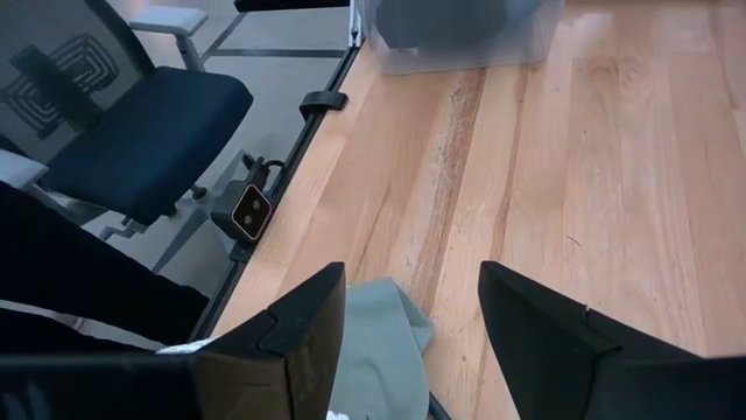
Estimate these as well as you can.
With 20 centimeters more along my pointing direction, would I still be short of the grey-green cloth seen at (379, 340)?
No

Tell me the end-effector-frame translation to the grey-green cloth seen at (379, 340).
0.8 centimeters left; 13.1 centimeters down; 13.2 centimeters forward

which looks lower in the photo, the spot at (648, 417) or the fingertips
The spot at (648, 417)

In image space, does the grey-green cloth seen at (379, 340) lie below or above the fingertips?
Below

